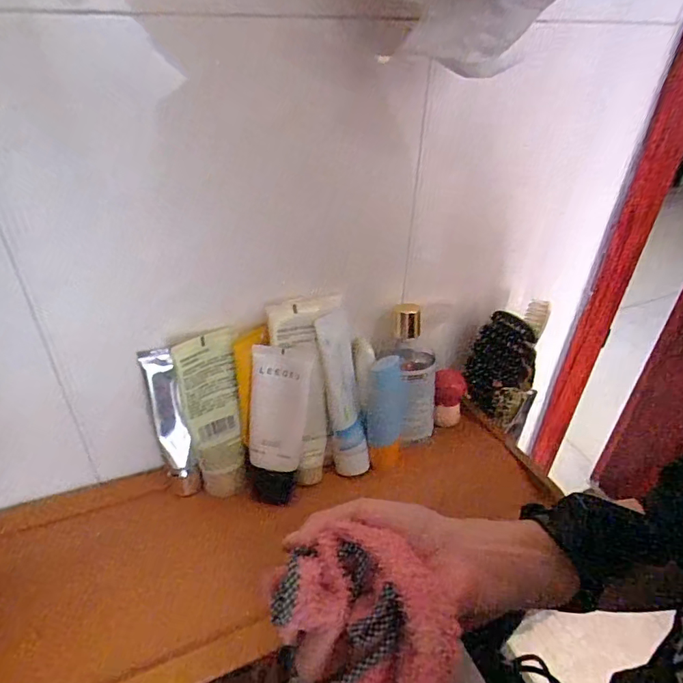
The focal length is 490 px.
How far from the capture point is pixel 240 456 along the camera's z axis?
1.388 feet

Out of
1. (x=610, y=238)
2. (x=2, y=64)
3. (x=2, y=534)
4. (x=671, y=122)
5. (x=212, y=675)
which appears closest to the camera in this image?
(x=2, y=64)

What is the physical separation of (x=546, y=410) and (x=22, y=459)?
2.187 feet

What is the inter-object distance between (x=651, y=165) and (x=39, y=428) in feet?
2.101

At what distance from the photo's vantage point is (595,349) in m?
0.692

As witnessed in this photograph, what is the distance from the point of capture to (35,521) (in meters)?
0.404

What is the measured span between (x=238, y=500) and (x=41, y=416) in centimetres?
17.4

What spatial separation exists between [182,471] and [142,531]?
56mm

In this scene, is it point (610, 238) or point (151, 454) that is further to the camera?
point (610, 238)

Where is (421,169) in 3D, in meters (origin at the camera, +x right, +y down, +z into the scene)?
(0.086, -0.187, 0.527)

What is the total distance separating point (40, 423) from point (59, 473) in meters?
0.056

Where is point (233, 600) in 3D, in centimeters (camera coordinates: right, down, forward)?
(-8.1, 19.5, 36.5)

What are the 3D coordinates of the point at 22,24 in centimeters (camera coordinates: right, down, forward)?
(-16.5, -16.4, 25.1)

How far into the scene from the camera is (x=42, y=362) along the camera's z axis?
35.8 centimetres

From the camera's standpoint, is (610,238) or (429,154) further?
(610,238)

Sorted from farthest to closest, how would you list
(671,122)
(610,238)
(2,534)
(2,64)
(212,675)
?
1. (610,238)
2. (671,122)
3. (2,534)
4. (212,675)
5. (2,64)

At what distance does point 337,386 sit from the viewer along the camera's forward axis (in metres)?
0.423

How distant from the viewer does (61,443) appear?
15.68 inches

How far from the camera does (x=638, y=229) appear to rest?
573mm

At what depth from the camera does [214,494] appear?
17.08 inches

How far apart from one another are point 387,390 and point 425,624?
0.228 metres

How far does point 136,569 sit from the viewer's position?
0.387m
